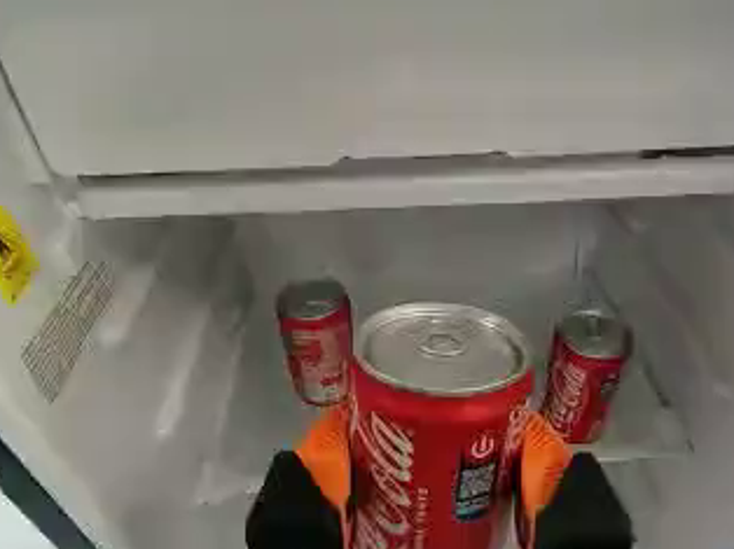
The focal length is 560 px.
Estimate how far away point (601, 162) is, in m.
0.285
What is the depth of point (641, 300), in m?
0.520
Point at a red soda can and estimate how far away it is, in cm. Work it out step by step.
Position in the image: (592, 342)
Edge pixels: (550, 363), (614, 387)
Span in the image = √((614 - 550)² + (387 - 363)²) = 68 px
Real span ≈ 4.9 cm
Distance = focal length · real span / span in the image = 560 · 4.9 / 68 = 40.4 cm
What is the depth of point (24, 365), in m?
0.244
